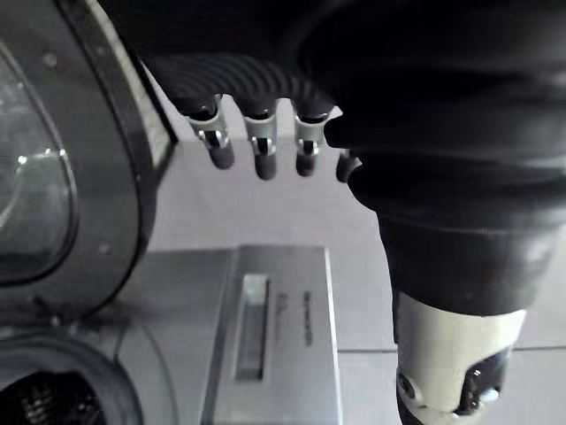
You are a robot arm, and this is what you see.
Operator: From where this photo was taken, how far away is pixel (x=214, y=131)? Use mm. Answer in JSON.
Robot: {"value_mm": 151}
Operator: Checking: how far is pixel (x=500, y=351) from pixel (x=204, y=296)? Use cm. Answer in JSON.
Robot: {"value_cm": 28.5}
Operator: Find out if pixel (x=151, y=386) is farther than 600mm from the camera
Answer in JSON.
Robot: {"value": false}
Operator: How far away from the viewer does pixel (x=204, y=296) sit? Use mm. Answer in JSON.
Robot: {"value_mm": 311}
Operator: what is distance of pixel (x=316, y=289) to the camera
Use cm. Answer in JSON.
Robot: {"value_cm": 30.4}
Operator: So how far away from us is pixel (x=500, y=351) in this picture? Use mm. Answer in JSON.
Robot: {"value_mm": 83}
